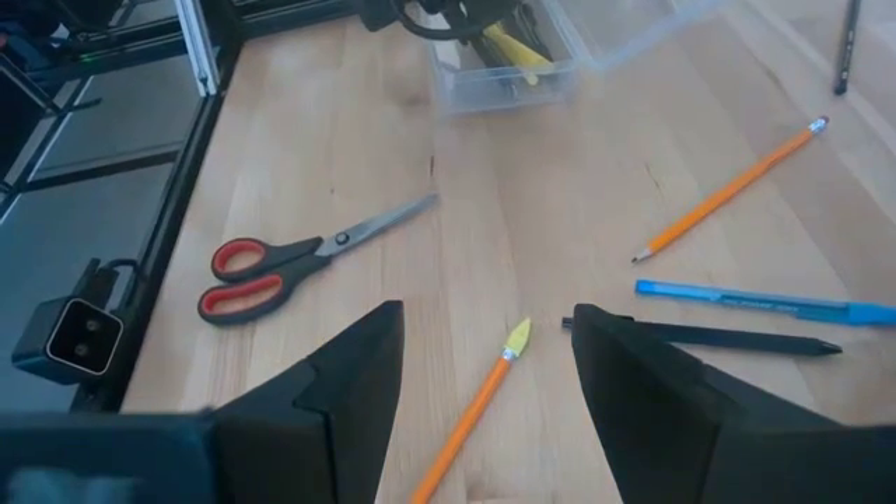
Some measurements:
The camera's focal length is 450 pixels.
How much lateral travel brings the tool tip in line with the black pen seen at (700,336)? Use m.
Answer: Looks like 0.134 m to the right.
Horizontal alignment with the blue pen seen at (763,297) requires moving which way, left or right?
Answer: Easy: right.
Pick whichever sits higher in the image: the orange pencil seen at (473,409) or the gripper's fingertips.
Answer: The gripper's fingertips are higher in the image.
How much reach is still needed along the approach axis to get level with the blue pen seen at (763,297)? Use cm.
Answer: Roughly 14.4 cm.
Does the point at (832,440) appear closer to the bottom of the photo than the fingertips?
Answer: Yep.
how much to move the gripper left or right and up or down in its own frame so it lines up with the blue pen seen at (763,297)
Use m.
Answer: It's 0.175 m to the right and 0.063 m down.
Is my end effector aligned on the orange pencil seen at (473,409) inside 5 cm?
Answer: Nope
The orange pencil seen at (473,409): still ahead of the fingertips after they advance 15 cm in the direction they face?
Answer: Nope
